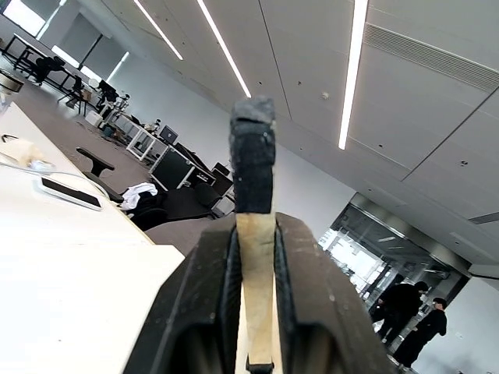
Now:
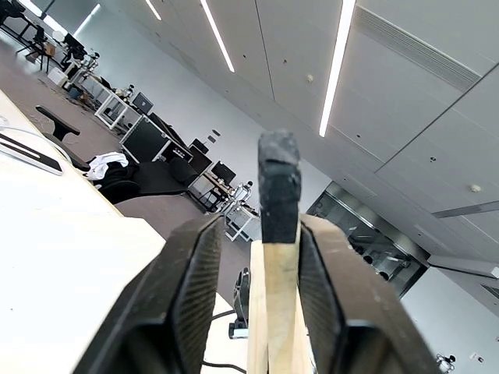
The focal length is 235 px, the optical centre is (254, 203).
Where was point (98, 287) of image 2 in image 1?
[134, 316]
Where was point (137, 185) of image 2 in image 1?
[165, 212]
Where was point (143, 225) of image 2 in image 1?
[172, 251]
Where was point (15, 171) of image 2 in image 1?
[61, 210]
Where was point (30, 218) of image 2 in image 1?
[74, 253]
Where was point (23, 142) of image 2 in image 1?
[68, 184]
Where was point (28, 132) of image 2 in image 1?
[72, 175]
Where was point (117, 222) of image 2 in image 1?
[149, 250]
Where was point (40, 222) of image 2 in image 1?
[83, 256]
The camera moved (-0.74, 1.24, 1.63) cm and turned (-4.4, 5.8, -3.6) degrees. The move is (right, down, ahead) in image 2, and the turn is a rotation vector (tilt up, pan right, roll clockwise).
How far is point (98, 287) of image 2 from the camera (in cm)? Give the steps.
Match in image 1: (134, 316)
Lens distortion: small
Corrected for the turn = (134, 316) rotated by (4.4, -5.8, 3.6) degrees = (100, 292)
Shift in y = 292 - 287 = 5 px, too small to triangulate
Depth by eye ≈ 40.8 cm
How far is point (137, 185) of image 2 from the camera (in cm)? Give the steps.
Match in image 1: (165, 212)
Lens distortion: small
Corrected for the turn = (165, 212) rotated by (4.4, -5.8, 3.6) degrees = (137, 187)
Shift in y = 187 - 185 = 2 px, too small to triangulate
Depth by eye ≈ 142.9 cm
